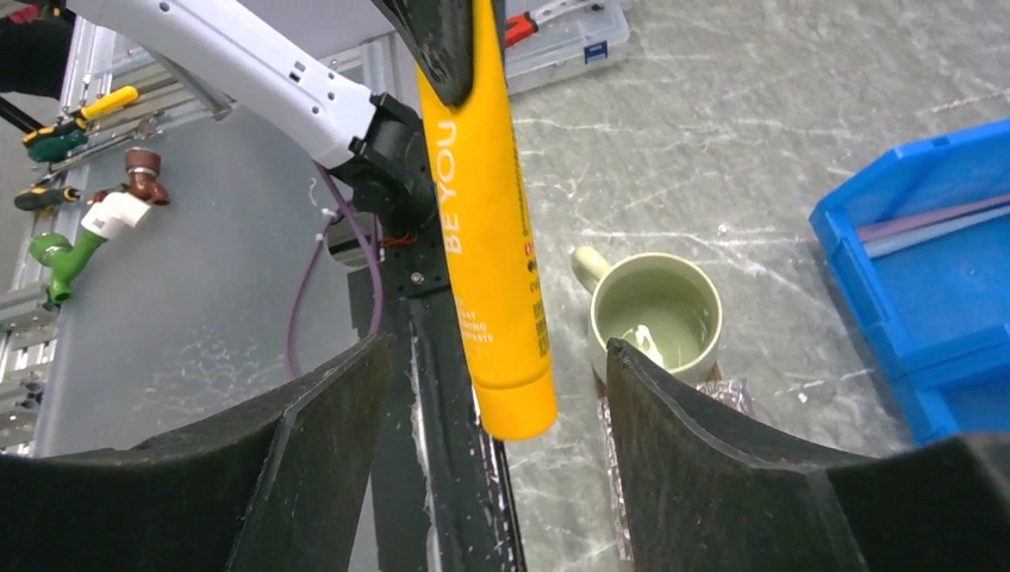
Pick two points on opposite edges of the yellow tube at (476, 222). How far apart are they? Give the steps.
True size ≈ 2.8 cm
Edge pixels: (441, 229), (528, 214)
Apparent size = √((528 - 441)² + (229 - 214)²) = 88 px
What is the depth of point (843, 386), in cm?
42.3
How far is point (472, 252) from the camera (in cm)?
15.9
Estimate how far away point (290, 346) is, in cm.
54.0
